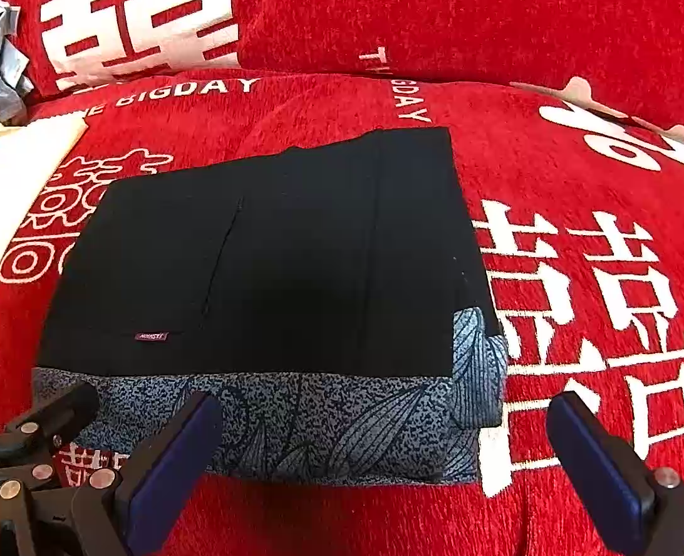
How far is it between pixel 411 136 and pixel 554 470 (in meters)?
0.213

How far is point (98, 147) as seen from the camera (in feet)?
1.177

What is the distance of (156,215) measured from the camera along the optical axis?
232 mm

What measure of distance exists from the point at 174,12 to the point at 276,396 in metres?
0.500

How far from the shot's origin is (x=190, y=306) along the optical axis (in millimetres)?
183

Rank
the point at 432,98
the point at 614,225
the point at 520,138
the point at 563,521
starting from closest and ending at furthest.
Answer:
the point at 563,521
the point at 614,225
the point at 520,138
the point at 432,98

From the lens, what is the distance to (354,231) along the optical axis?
18.9cm

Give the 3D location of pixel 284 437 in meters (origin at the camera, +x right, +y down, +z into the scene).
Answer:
(-0.024, 0.063, 0.143)

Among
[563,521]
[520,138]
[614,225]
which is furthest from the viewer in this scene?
[520,138]

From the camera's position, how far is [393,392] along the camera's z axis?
0.454ft

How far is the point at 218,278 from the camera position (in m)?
0.189

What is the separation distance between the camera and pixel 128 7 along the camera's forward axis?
1.208ft

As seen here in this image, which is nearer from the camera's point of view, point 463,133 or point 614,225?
point 614,225

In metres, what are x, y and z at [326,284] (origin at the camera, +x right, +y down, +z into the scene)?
(-0.007, 0.003, 0.175)

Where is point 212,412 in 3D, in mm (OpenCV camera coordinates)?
(-40, 41, 108)

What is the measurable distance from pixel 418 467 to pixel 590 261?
8.45 inches

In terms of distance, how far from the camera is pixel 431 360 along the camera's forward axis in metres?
0.145

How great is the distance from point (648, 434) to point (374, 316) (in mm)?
199

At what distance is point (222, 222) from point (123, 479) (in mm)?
163

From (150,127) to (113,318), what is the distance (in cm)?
29.3

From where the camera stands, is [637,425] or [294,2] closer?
[637,425]

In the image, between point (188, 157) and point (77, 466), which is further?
point (188, 157)

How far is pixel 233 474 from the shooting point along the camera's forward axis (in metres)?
0.148
